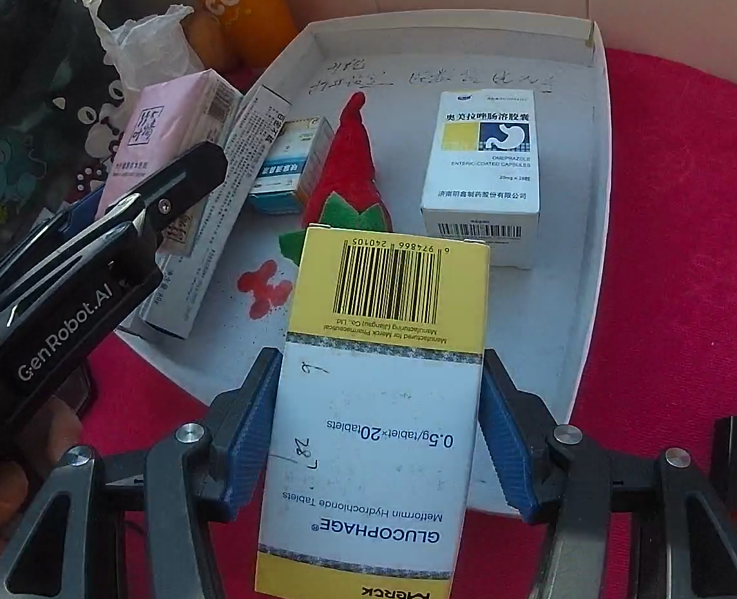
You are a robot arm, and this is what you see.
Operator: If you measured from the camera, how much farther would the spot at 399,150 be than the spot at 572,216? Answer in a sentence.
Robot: The depth of the spot at 399,150 exceeds that of the spot at 572,216 by 2.2 inches.
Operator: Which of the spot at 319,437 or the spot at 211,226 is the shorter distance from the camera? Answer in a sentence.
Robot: Comparing how far the spot at 319,437 and the spot at 211,226 are from the camera, the nearer is the spot at 319,437.
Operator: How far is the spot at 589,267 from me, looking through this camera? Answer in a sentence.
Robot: The depth of the spot at 589,267 is 6.2 inches.
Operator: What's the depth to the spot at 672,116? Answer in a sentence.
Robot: The distance between the lens and the spot at 672,116 is 7.6 inches.
